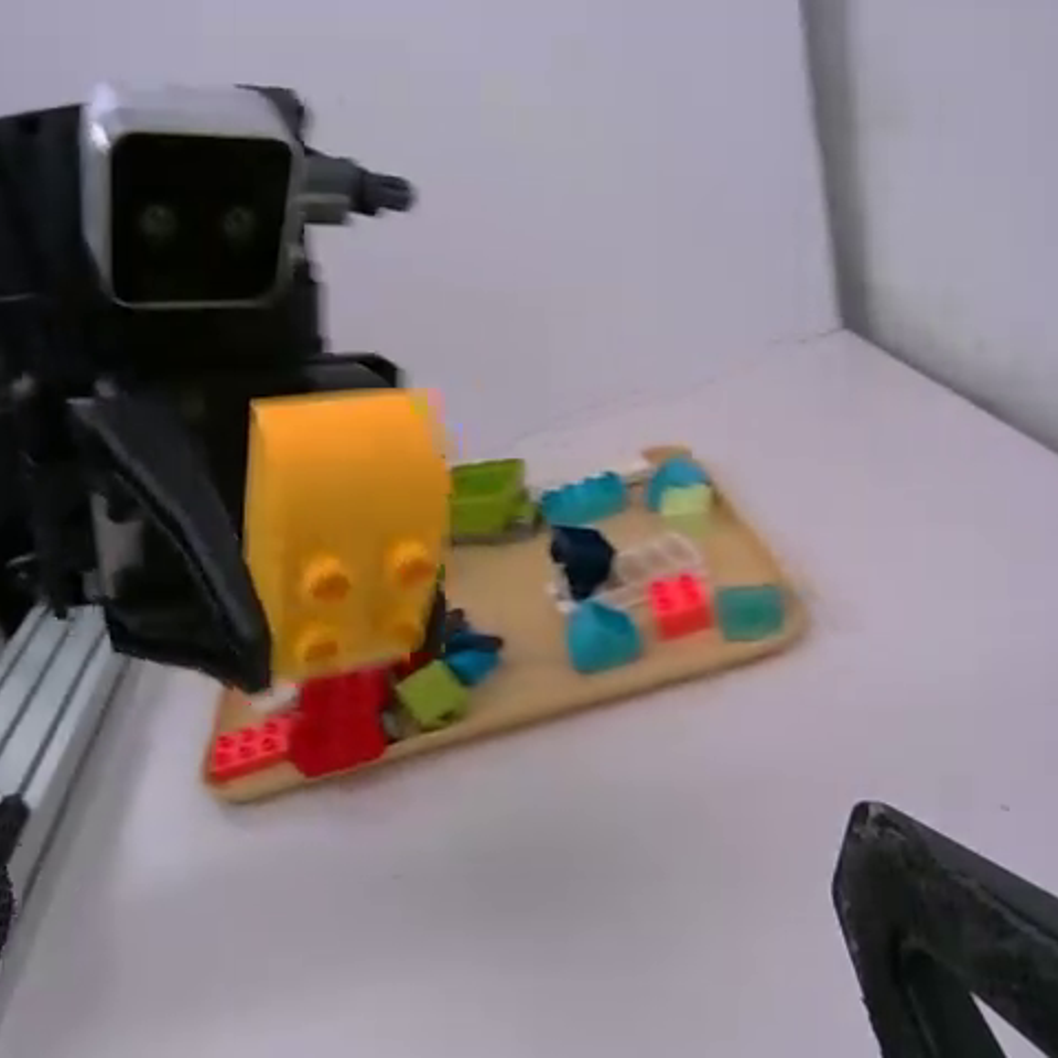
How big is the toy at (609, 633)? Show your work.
Physical size ≈ 4.1 cm
Edge pixels: (568, 642), (637, 628)
Size in the image = sqrt((637 - 568)^2 + (642 - 628)^2) = 70 px
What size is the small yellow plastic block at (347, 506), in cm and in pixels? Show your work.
Physical size ≈ 5.1 cm
Edge pixels: (347, 393), (347, 668)
Size in the image = 668 - 393 = 275 px
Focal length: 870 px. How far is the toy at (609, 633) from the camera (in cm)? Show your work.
Distance from the camera = focal length * physical size / size in the image = 870 * 4.1 / 70 = 51.0 cm
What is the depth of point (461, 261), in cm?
76.3
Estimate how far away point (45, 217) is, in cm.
24.6
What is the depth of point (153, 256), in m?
0.192
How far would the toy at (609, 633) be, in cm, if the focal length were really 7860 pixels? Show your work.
Distance from the camera = focal length * physical size / size in the image = 7860 * 4.1 / 70 = 460.4 cm
